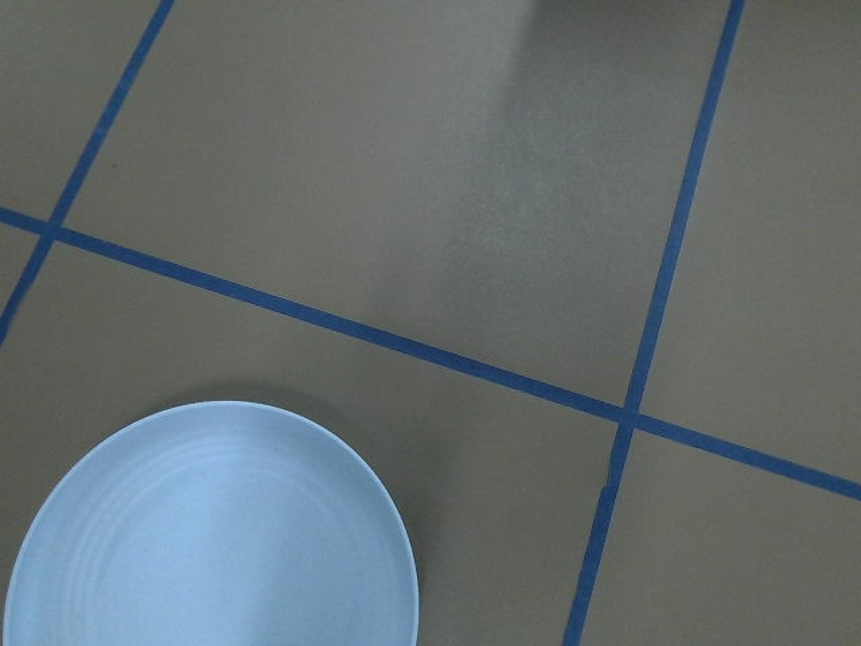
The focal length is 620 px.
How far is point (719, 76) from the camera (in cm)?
45.3
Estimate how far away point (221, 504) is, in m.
0.377
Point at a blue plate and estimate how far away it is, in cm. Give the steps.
Pixel: (203, 539)
Edges: (32, 523), (401, 523)
Size in pixels = 401 - 32 = 369 px
Physical size ~ 20.8 cm
Distance from the camera = focal length * physical size / size in pixels = 620 * 20.8 / 369 = 34.9 cm
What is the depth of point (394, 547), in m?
0.359
